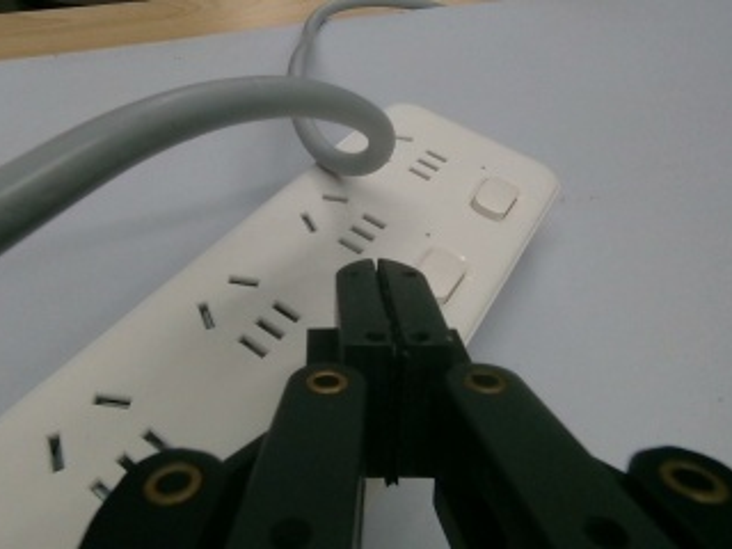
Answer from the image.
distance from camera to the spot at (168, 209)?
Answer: 177 mm
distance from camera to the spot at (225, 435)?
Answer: 101 mm
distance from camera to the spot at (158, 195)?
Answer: 180 mm
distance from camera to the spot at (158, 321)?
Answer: 115 mm
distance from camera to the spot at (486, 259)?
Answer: 147 mm
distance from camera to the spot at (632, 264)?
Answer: 200 mm
